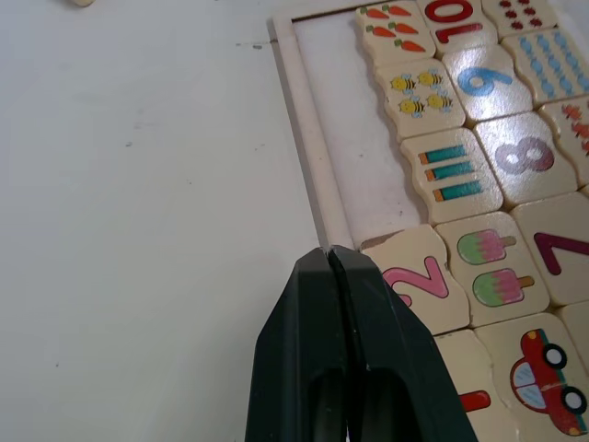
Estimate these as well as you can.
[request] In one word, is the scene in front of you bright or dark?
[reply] Bright
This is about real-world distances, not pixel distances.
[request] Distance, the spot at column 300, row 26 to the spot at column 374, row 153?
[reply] Around 7.6 cm, point to point.
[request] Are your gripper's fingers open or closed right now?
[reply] Closed, or nearly so
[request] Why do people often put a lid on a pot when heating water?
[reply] A lid traps heat, so the water boils faster and uses less energy.
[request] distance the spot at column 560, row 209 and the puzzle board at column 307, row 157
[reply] Around 9.2 cm.
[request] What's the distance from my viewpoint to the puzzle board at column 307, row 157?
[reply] The camera is 14.2 cm from the puzzle board at column 307, row 157.
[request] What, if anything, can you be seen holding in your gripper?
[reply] Nothing visible
